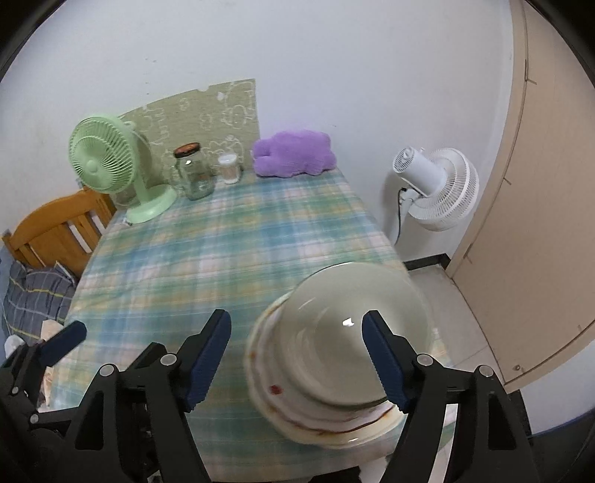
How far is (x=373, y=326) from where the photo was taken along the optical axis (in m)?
0.10

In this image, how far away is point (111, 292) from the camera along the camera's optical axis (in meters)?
0.35

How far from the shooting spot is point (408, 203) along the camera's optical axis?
655 mm

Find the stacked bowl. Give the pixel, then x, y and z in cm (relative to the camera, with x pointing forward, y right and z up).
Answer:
[353,327], at (19.0, 5.1, -6.4)

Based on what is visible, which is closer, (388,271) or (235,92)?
(388,271)

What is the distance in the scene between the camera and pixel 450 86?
501 mm

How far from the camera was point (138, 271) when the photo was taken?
1.267 ft

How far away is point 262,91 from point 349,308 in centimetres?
58.9

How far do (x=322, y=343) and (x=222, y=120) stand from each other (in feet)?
2.02

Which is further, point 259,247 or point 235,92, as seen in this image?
point 235,92

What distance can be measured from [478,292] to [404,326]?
122.6 centimetres

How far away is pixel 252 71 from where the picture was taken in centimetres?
45.0

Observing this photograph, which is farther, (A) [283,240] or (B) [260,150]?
(B) [260,150]

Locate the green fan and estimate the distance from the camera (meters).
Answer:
[108,164], 0.338 meters

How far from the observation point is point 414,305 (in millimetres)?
171

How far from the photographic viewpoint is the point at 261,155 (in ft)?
1.91

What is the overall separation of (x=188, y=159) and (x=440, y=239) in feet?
4.05

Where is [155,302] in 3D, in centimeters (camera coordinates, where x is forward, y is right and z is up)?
(33.7, -24.3, -8.3)

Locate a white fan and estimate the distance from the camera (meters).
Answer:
(439, 186), 0.564 meters

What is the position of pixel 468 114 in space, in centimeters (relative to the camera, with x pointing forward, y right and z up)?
(58.0, 68.1, 55.5)

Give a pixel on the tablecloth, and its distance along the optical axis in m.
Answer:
(223, 260), 0.399 m
